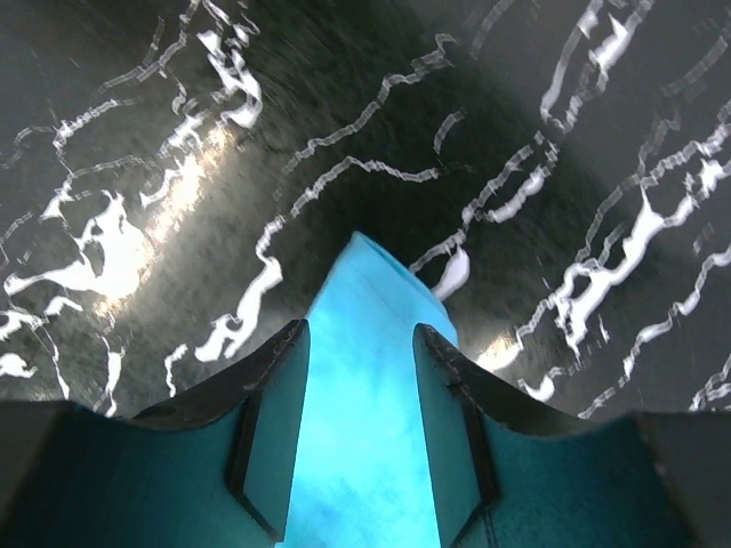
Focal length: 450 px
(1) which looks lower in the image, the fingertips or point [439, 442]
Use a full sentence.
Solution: Point [439, 442] is lower in the image.
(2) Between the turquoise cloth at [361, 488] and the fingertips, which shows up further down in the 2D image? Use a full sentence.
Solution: In the 2D image, the turquoise cloth at [361, 488] appears further down.
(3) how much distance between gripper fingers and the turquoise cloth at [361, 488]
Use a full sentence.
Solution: The gap from the gripper tips to the turquoise cloth at [361, 488] is around 80 millimetres.
